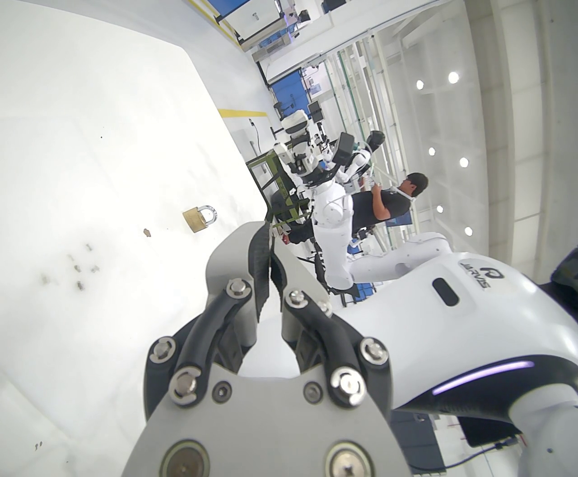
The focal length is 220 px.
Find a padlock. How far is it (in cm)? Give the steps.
Pixel: (199, 217)
Edges: (196, 207), (206, 227)
Apparent span = √((206 − 196)² + (227 − 207)²) = 22 px
True span ≈ 4.3 cm
Distance = focal length × true span / apparent span = 220 × 4.3 / 22 = 43.0 cm
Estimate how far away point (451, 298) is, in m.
0.352
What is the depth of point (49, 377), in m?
0.171
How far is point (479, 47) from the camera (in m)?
2.876
